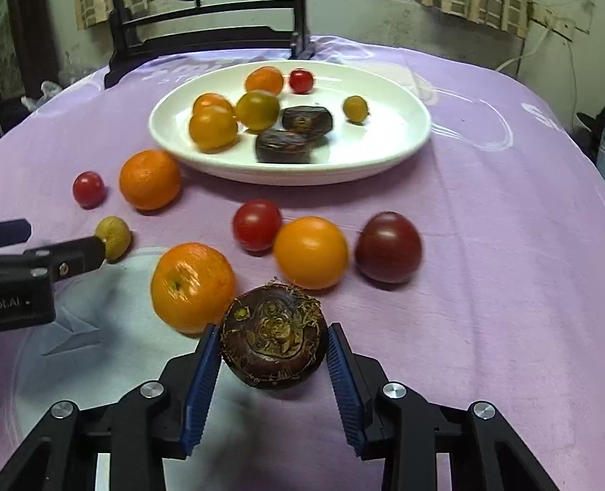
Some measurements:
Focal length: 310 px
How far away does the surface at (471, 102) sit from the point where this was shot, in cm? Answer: 33.4 cm
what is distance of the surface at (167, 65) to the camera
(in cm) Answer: 45.0 cm
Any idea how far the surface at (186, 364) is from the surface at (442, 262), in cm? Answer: 15.7 cm
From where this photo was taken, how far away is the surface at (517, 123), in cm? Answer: 31.0 cm
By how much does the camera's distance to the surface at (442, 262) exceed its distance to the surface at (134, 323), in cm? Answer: 3.2 cm
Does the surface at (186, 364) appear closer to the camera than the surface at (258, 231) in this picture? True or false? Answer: true
